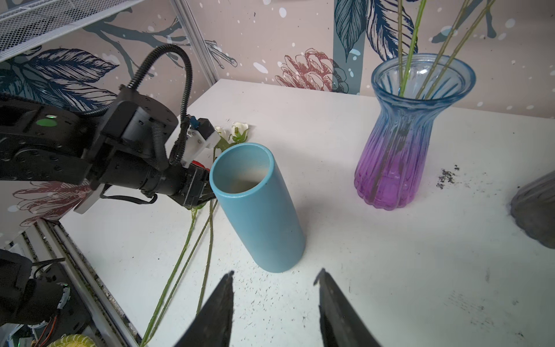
Question: I wonder if the spot at column 355, row 223 is further away from the camera than the spot at column 251, row 136.
Answer: no

Question: Give the depth of the spot at column 318, row 263 relative to the camera. (Unit: metres)
Answer: 0.332

Question: How far back from the lens is the spot at column 178, row 187? (Unit: metres)
Answer: 0.325

Question: Need to know the nearer one: the spot at column 491, row 178 or the spot at column 261, row 56.
Answer: spot at column 491, row 178

